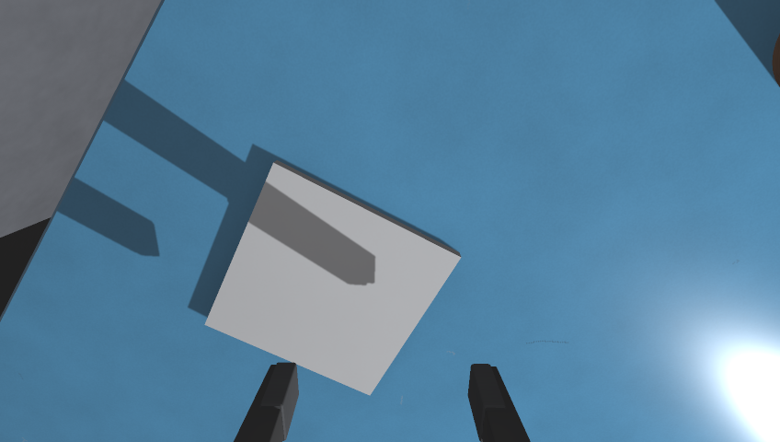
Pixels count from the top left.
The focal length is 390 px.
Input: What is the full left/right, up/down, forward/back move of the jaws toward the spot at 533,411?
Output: 0.071 m to the right / 0.046 m down / 0.030 m forward
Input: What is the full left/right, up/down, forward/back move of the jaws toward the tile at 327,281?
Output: 0.023 m to the left / 0.026 m up / 0.027 m forward
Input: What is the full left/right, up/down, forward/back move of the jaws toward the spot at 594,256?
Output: 0.086 m to the right / 0.036 m up / 0.028 m forward
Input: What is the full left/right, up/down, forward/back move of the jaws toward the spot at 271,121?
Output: 0.041 m to the left / 0.090 m up / 0.031 m forward
